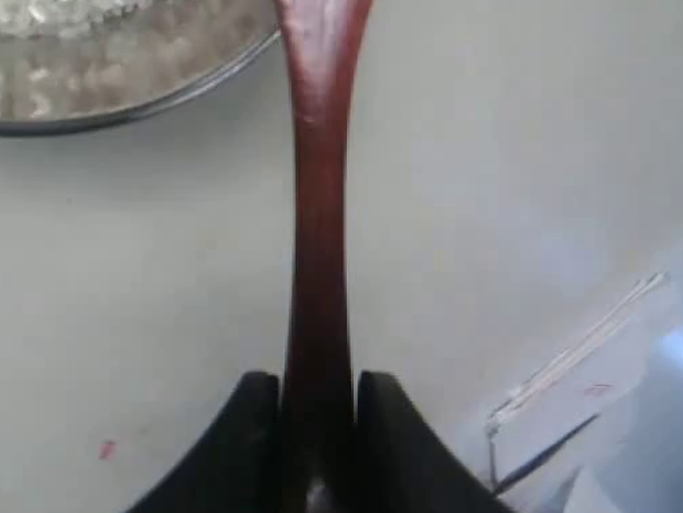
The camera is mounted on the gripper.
distance camera to pixel column 373, row 419:
98 mm
farthest of pixel column 249, row 258 and pixel column 168, row 462:
Pixel column 168, row 462
pixel column 378, row 72/pixel column 482, row 119 closer to camera:
Pixel column 378, row 72
pixel column 284, row 158 vs pixel column 535, row 467 nearer:
Pixel column 284, row 158
